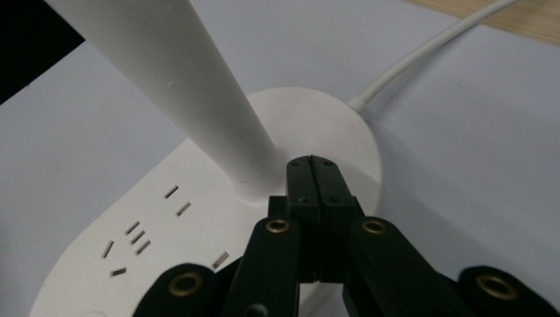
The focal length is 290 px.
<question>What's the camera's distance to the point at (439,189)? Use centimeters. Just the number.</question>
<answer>13.1</answer>
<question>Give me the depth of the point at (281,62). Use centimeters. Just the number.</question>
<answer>20.2</answer>
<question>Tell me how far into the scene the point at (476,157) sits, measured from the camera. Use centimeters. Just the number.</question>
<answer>13.3</answer>
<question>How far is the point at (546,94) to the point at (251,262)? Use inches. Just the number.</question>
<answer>6.5</answer>
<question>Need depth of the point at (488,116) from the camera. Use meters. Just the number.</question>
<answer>0.140</answer>
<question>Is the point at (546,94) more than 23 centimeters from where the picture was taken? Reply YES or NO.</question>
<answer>NO</answer>
